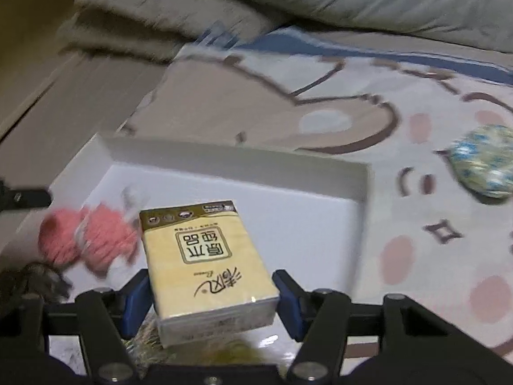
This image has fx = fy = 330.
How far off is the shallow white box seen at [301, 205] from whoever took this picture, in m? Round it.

0.30 meters

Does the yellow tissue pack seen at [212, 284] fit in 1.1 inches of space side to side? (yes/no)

No

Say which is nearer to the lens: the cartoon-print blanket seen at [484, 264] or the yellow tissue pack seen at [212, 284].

The yellow tissue pack

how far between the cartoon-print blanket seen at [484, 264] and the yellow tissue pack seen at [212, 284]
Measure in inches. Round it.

9 inches

